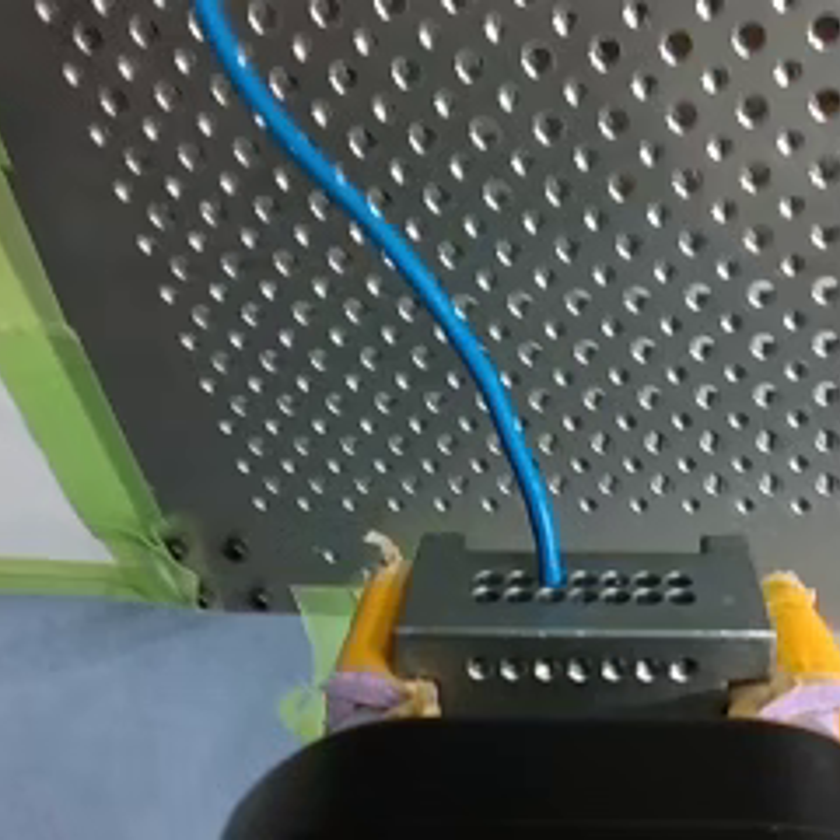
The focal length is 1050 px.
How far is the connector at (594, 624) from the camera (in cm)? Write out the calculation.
Physical span ≈ 3.9 cm
Endpoints: (400, 622), (768, 627)
Span in the image = √((768 - 400)² + (627 - 622)²) = 368 px
Distance from the camera = focal length × physical span / span in the image = 1050 × 3.9 / 368 = 11.1 cm
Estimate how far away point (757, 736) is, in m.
0.084
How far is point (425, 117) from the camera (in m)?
0.320
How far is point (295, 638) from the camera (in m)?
0.560
